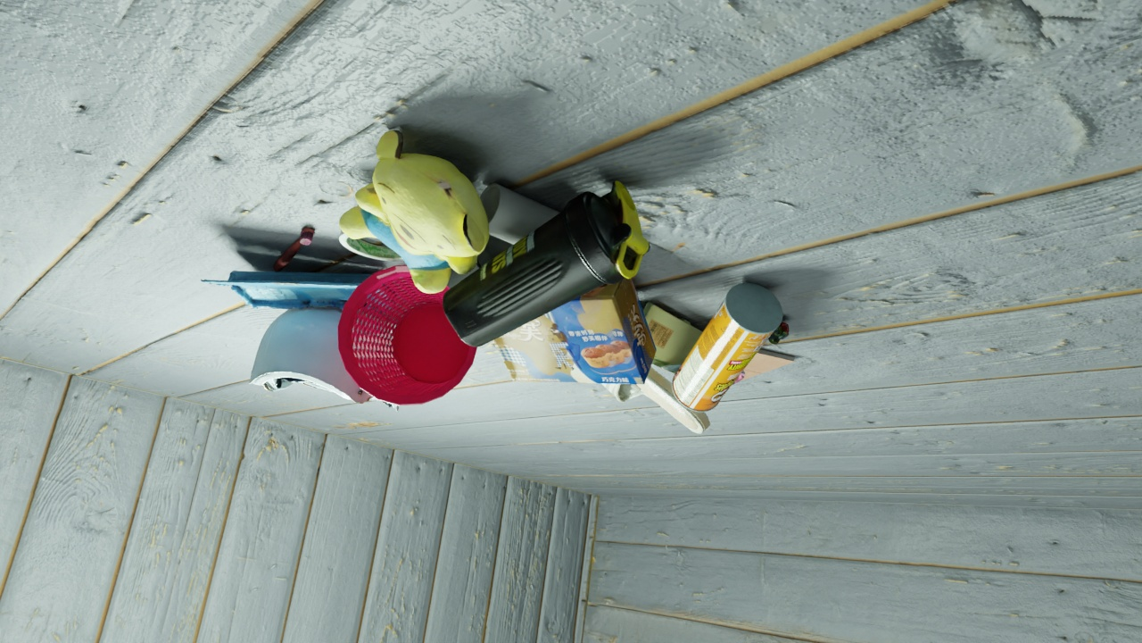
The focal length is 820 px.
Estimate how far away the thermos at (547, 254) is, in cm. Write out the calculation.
Opposite edges: (443, 309), (640, 221)
Physical size across the line of sight ≈ 22.1 cm
Size in pixels = √((640 − 443)² + (309 − 221)²) = 216 px
Distance = focal length × physical size / size in pixels = 820 × 22.1 / 216 = 83.9 cm
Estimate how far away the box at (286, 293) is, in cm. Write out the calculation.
Opposite edges: (204, 281), (362, 281)
Physical size across the line of sight ≈ 22.9 cm
Size in pixels = 362 − 204 = 158 px
Distance = focal length × physical size / size in pixels = 820 × 22.9 / 158 = 118.8 cm
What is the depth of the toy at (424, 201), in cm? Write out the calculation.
Opposite edges: (356, 191), (477, 261)
Physical size across the line of sight ≈ 14.4 cm
Size in pixels = √((477 − 356)² + (261 − 191)²) = 140 px
Distance = focal length × physical size / size in pixels = 820 × 14.4 / 140 = 84.3 cm
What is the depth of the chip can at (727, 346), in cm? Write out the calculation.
Opposite edges: (767, 288), (681, 403)
Physical size across the line of sight ≈ 19.2 cm
Size in pixels = √((767 − 681)² + (403 − 288)²) = 144 px
Distance = focal length × physical size / size in pixels = 820 × 19.2 / 144 = 109.3 cm
